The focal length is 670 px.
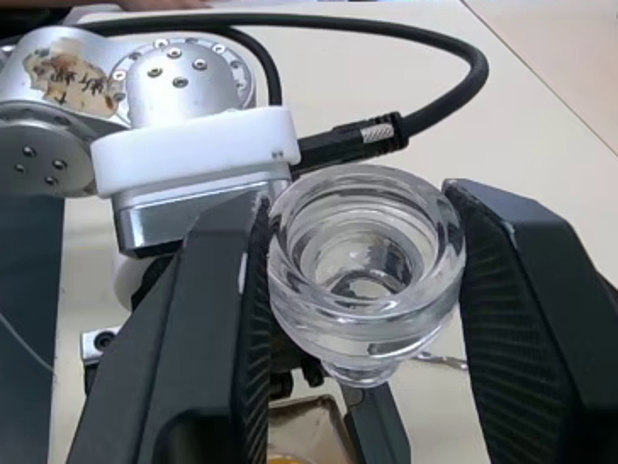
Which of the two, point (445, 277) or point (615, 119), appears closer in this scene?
point (445, 277)

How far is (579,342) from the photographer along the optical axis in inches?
2.56

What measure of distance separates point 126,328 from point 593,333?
4.6 cm

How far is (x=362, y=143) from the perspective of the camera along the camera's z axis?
209mm

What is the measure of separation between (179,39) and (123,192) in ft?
0.32

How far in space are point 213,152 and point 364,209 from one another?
7.1 cm

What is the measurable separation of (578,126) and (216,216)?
1.603 ft

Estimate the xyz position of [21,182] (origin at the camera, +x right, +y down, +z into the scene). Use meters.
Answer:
(-0.110, -0.019, 0.253)

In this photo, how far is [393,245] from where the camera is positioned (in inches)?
4.00

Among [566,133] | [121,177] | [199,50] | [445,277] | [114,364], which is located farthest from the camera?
[566,133]

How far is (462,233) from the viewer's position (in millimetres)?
94

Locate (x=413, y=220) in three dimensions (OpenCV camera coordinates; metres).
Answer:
(0.015, -0.002, 0.100)

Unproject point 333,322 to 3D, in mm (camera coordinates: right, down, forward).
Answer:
(3, 12, 92)

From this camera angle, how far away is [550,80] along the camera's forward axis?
0.57 m

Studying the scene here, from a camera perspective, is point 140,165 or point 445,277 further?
point 140,165

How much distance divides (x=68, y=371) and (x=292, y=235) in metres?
0.25

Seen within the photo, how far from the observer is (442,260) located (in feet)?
0.31

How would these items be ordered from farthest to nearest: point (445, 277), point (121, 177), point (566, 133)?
point (566, 133)
point (121, 177)
point (445, 277)

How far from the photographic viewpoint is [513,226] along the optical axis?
3.06 inches

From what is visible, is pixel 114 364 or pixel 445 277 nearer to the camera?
pixel 114 364

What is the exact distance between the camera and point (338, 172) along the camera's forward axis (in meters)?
0.10

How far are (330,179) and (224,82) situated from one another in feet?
0.45

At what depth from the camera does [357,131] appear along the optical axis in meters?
0.21
